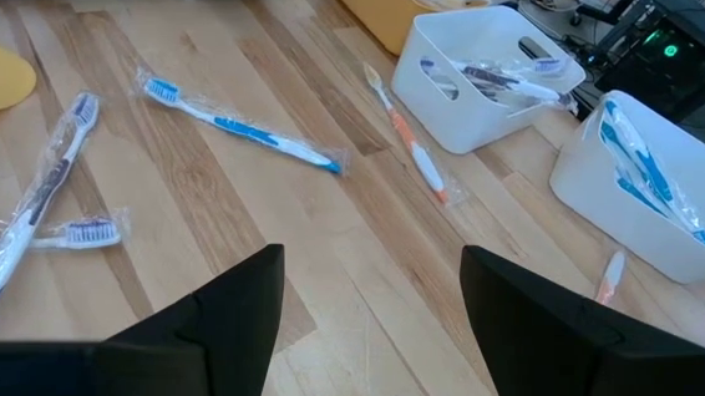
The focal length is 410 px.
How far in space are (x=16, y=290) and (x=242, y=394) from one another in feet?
0.787

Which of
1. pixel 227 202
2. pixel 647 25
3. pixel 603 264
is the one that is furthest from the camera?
pixel 647 25

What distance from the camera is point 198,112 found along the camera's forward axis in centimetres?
35.1

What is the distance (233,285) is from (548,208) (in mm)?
434

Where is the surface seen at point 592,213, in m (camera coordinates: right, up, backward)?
(0.256, -0.017, -0.444)

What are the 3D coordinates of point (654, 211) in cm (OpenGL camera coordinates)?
(29.5, -1.3, -40.7)

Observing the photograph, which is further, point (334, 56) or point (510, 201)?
point (334, 56)

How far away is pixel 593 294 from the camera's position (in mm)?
394

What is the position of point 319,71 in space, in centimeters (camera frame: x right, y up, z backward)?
(-3.7, 14.0, -44.6)

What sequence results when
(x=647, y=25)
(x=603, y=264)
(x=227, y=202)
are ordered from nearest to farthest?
(x=227, y=202), (x=603, y=264), (x=647, y=25)

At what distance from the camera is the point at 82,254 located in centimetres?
25.6

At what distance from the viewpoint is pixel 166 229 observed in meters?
0.285

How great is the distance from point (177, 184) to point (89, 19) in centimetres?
21.2

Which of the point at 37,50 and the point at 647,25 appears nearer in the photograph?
the point at 37,50

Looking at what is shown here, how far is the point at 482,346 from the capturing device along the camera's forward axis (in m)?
0.096

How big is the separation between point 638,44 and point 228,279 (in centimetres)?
316.0

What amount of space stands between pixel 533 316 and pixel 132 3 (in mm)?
480

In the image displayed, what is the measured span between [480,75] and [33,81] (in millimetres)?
426

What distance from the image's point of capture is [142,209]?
287 millimetres

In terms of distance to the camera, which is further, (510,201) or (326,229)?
(510,201)

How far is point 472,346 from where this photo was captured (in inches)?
12.51

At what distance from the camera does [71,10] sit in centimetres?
37.3

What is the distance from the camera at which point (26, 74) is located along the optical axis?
30.8cm
